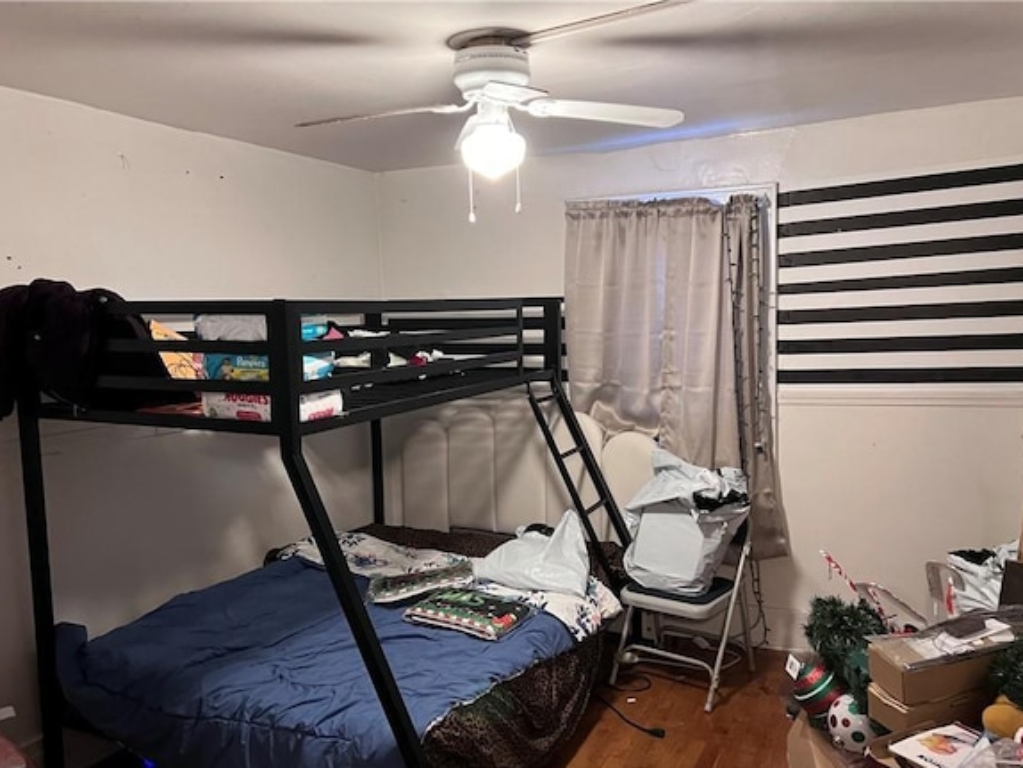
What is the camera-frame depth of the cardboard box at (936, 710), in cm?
184.4
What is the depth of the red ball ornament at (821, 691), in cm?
213.1
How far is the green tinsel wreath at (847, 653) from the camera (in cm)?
216.8
